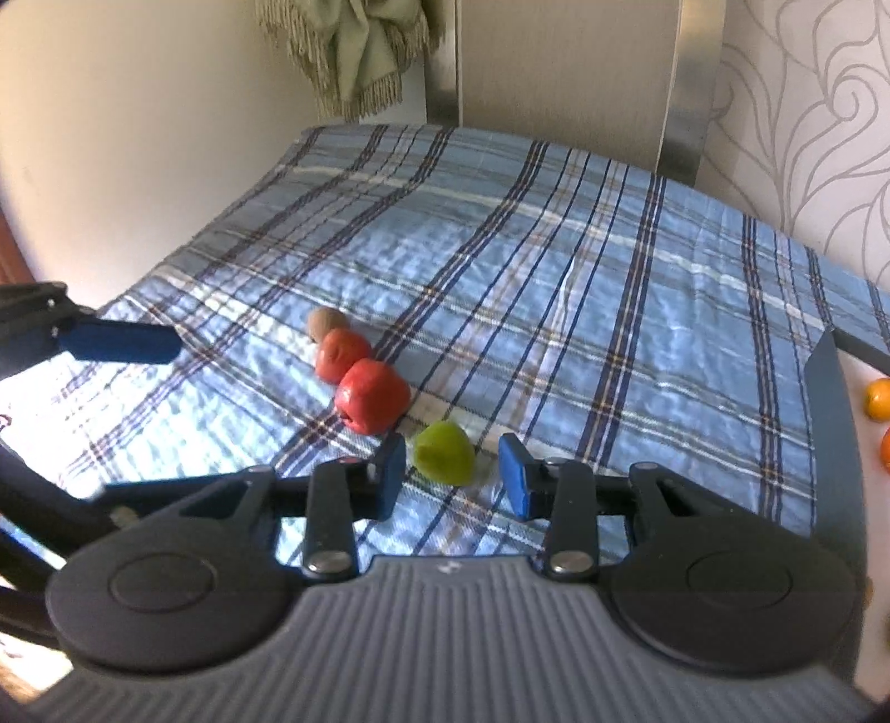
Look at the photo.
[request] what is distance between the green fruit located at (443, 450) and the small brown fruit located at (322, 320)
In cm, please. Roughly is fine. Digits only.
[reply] 11
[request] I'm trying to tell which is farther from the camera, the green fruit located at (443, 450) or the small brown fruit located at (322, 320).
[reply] small brown fruit
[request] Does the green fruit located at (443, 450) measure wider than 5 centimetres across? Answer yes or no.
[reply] no
